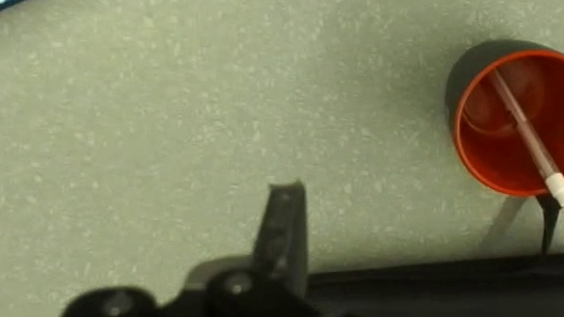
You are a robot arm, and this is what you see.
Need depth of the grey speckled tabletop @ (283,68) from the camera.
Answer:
470 millimeters.
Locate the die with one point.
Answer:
Die not found.
